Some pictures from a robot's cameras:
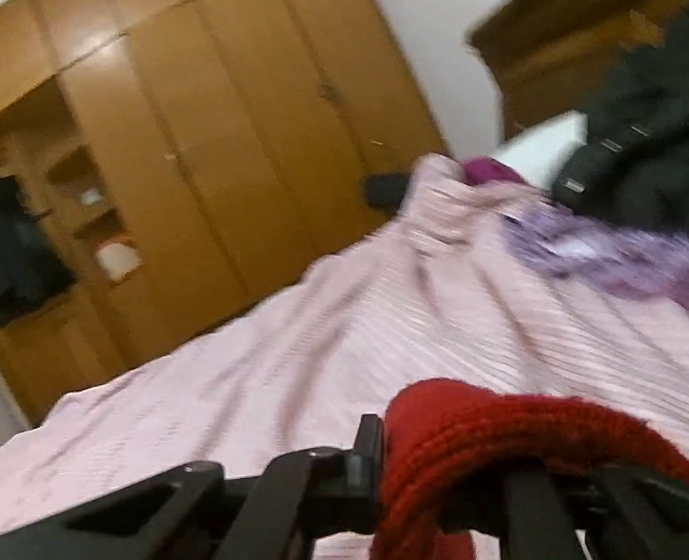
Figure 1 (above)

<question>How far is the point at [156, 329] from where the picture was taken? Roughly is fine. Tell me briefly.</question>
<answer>Roughly 284 centimeters.</answer>
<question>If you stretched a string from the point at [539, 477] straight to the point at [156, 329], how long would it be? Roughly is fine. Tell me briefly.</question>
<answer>It comes to 294 centimeters.</answer>
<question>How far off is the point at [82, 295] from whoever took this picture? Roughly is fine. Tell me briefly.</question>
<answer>It's about 318 centimeters away.</answer>
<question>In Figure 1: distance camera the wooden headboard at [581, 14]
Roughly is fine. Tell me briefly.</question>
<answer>115 centimeters, roughly.</answer>
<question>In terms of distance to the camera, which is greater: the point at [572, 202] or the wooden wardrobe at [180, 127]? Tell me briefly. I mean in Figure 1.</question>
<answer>I think the wooden wardrobe at [180, 127].</answer>
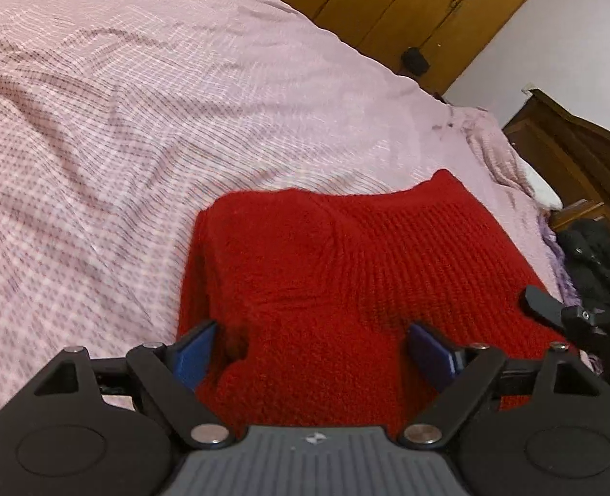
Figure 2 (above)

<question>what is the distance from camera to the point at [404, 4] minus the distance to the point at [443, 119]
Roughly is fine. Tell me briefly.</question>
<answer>I'd say 87 centimeters.</answer>
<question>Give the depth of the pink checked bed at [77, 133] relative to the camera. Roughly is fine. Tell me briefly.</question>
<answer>I'd say 26 centimeters.</answer>
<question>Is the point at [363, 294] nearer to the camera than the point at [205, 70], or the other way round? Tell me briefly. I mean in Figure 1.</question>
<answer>The nearer one is the point at [363, 294].</answer>
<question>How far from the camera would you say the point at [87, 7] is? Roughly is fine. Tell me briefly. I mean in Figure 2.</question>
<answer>38 centimeters or so.</answer>
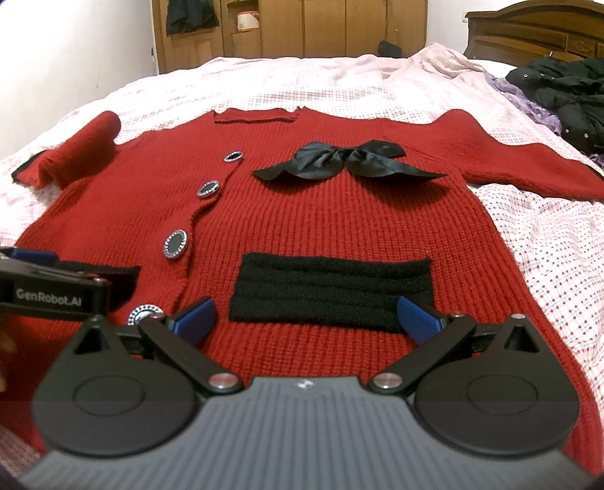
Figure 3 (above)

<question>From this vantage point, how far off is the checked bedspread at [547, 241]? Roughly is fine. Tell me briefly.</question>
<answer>The depth is 16 centimeters.</answer>
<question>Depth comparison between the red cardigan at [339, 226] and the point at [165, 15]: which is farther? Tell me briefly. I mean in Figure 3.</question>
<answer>The point at [165, 15] is farther.</answer>
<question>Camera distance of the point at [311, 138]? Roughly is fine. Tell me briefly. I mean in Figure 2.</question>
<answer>The depth is 50 centimeters.</answer>
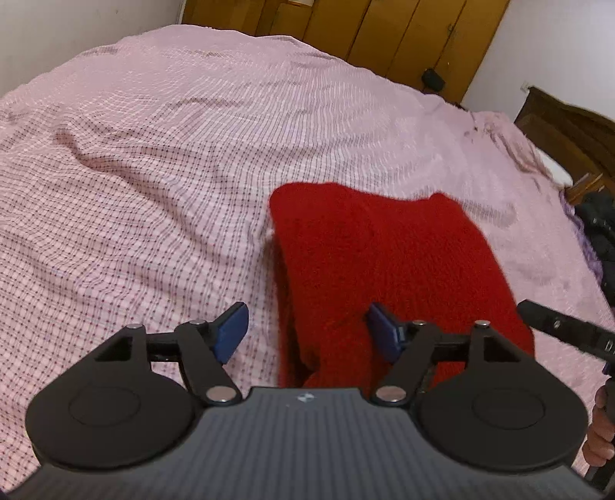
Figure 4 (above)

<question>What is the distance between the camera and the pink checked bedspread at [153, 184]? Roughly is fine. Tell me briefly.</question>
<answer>Around 25 centimeters.</answer>
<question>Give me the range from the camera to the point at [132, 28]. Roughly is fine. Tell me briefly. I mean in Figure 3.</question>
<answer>202 centimeters, roughly.</answer>
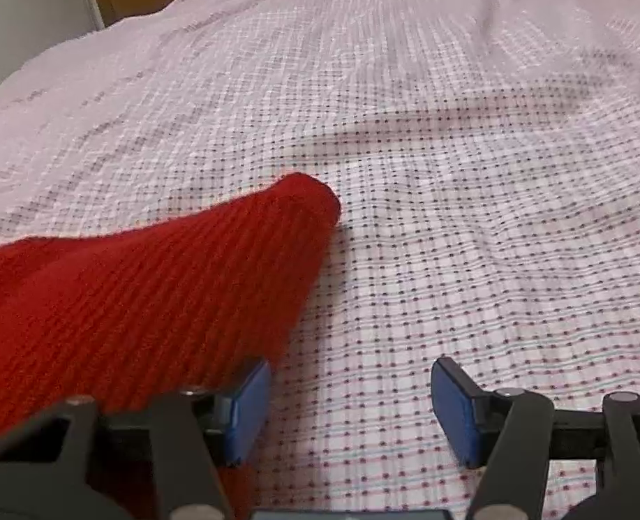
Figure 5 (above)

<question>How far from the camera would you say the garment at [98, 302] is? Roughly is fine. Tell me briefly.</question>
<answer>Around 14 centimeters.</answer>
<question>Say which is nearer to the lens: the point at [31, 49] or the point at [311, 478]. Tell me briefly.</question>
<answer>the point at [311, 478]</answer>
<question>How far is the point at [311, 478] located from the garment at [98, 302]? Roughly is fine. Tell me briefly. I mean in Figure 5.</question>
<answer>approx 9 centimeters</answer>
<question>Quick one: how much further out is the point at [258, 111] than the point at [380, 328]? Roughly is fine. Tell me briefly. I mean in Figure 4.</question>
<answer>Roughly 32 centimeters farther from the camera.</answer>
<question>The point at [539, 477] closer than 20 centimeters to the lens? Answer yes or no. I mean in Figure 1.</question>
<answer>Yes.</answer>
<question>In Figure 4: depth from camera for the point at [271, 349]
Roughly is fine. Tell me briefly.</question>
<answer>19 centimeters, roughly.</answer>
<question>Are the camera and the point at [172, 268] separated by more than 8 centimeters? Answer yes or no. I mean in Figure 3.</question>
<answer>Yes.</answer>
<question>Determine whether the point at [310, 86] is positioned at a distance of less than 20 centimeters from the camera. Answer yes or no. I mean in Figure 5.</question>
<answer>No.</answer>
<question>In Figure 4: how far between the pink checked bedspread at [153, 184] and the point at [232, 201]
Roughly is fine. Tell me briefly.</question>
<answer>The distance is about 8 centimeters.</answer>
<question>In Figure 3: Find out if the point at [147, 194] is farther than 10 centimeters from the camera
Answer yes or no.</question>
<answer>Yes.</answer>
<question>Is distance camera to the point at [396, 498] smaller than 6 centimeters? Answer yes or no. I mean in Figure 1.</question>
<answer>No.</answer>
